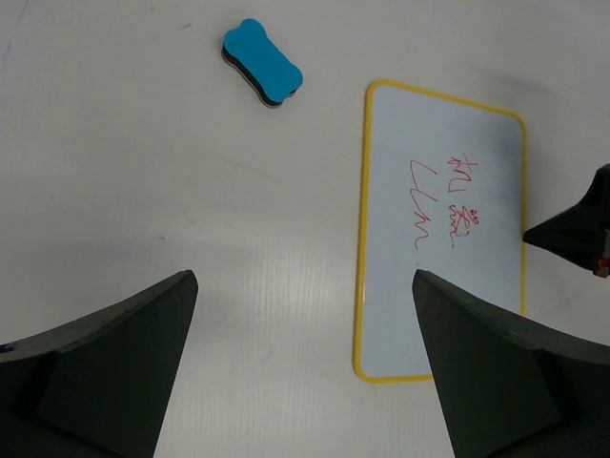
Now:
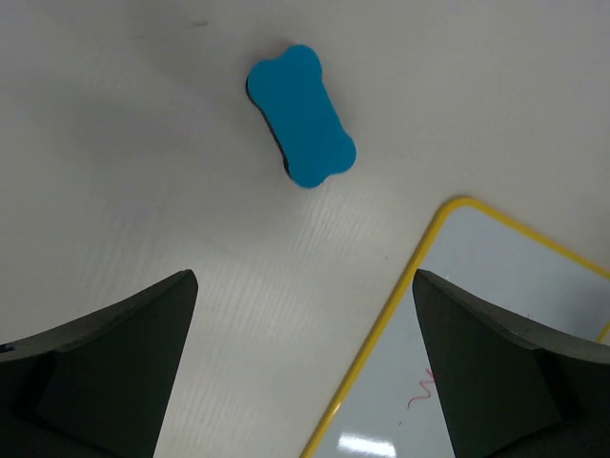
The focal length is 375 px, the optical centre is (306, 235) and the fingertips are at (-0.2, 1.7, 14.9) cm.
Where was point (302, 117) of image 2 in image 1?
[262, 59]
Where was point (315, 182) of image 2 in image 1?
[282, 96]
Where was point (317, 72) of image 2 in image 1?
[263, 31]
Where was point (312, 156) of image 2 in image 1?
[275, 80]
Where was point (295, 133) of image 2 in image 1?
[261, 69]
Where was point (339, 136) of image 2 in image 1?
[288, 66]
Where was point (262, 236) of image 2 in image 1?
[256, 145]
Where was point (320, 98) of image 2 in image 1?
[269, 46]
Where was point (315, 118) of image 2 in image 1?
[270, 58]
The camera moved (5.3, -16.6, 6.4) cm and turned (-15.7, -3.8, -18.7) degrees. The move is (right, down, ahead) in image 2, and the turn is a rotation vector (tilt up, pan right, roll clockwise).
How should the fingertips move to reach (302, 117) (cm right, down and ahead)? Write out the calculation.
In image 1: (262, 59)
Lens distortion: small
Without the rotation = (262, 59) rotated by (15.7, 3.8, 18.7) degrees = (370, -89)
Shift in y = -89 − 117 = -206 px
Pixels from centre = -89 − 235 = -324 px
Depth = (focal length × move down − pixels from centre × move ahead) ÷ shift = (375 × (-16.6) − (-324) × 6.4) ÷ (-206) = (-6225 − (-2073.6)) ÷ (-206) = -4151.4 ÷ (-206) = 20.2 cm
Right of the camera = (x − centre x) × depth ÷ focal length = (302 − 306) × 20.2 ÷ 375 = -0.2 cm
Down from the camera = (y − centre y) × depth ÷ focal length = (117 − 235) × 20.2 ÷ 375 = -6.4 cm
Offset = (right, down, depth) − fingertips = (-0.2, -6.4, 20.2) − (-0.2, 1.7, 14.9) = (0.0, -8.1, 5.3) cm
Is that point where the fingertips would close? no
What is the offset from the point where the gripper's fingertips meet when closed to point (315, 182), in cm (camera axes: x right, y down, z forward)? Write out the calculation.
In image 1: (282, 96)
Lens distortion: small
Without the rotation = (282, 96) rotated by (15.7, 3.8, 18.7) degrees = (377, -32)
Shift in y = -32 − 182 = -214 px
Pixels from centre = -32 − 235 = -267 px
Depth = (focal length × move down − pixels from centre × move ahead) ÷ shift = (375 × (-16.6) − (-267) × 6.4) ÷ (-214) = (-6225 − (-1708.8)) ÷ (-214) = -4516.2 ÷ (-214) = 21.1 cm
Right of the camera = (x − centre x) × depth ÷ focal length = (315 − 306) × 21.1 ÷ 375 = 0.5 cm
Down from the camera = (y − centre y) × depth ÷ focal length = (182 − 235) × 21.1 ÷ 375 = -3.0 cm
Offset = (right, down, depth) − fingertips = (0.5, -3.0, 21.1) − (-0.2, 1.7, 14.9) = (0.7, -4.7, 6.2) cm
Is that point where the fingertips would close? no
